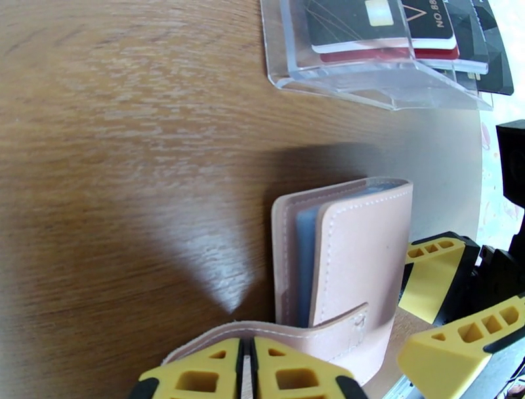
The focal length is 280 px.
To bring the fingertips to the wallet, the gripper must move 2.7 centimetres to the right, 3.7 centimetres up and 1.3 centimetres forward.
